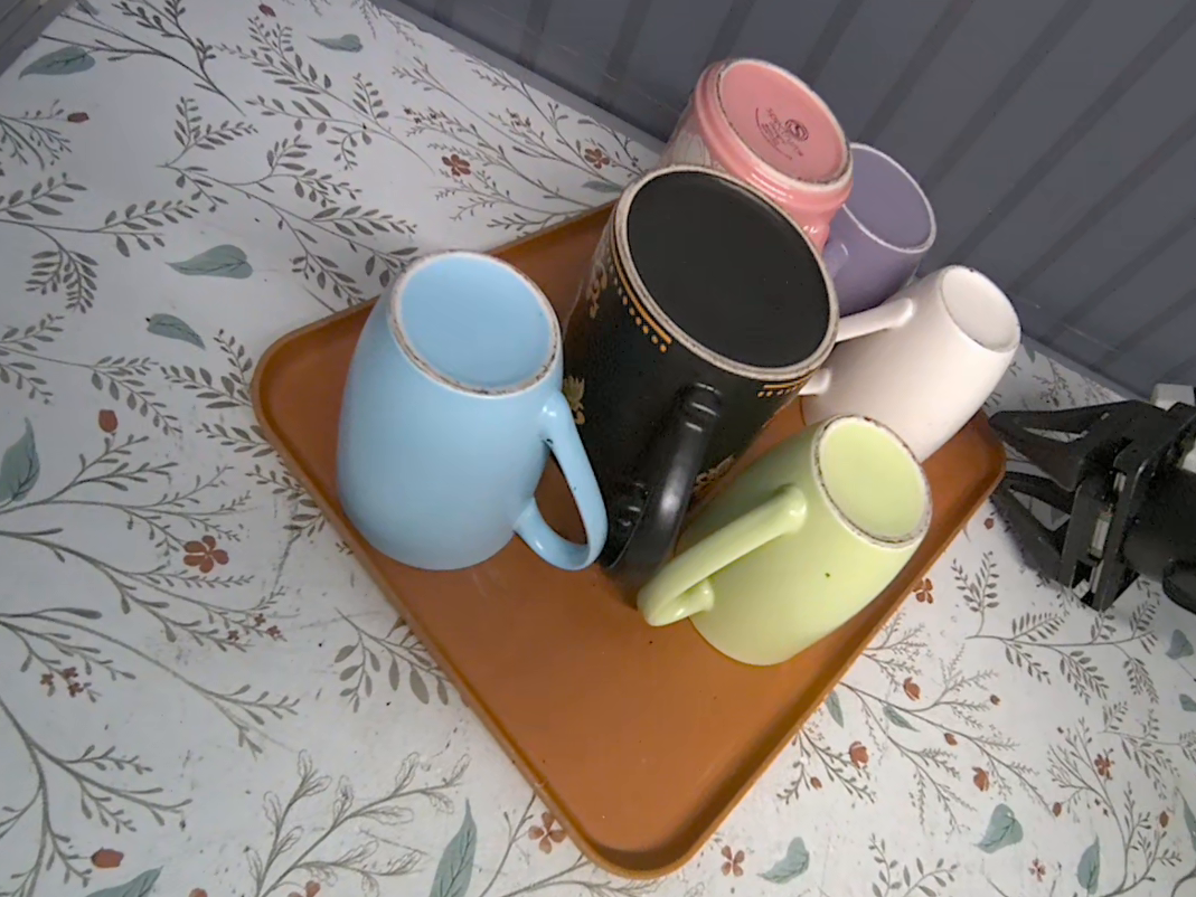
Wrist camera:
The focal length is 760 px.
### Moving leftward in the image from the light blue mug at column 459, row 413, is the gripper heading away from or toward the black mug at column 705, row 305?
away from

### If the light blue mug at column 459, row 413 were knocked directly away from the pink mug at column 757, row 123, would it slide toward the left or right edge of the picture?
left

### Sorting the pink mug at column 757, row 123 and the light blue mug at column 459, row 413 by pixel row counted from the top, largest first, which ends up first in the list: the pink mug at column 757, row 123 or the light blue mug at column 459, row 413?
the light blue mug

